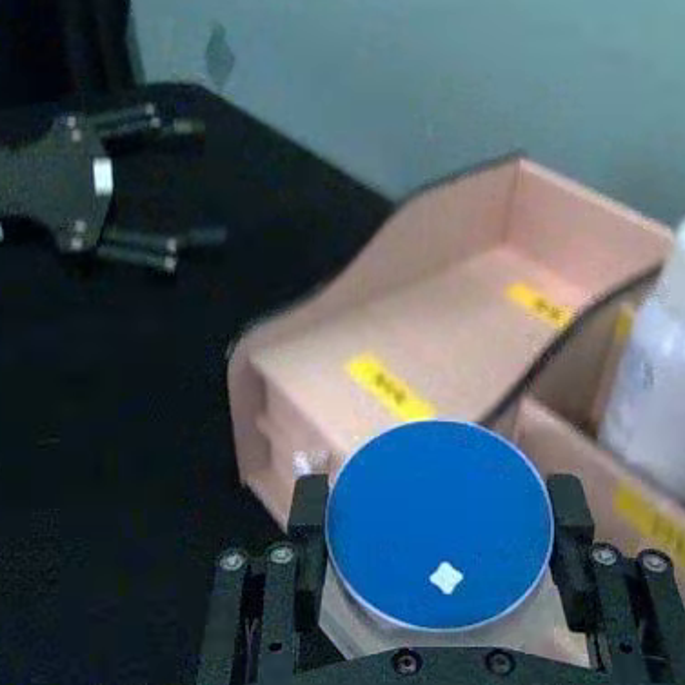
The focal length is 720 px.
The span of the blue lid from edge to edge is 0.045m.
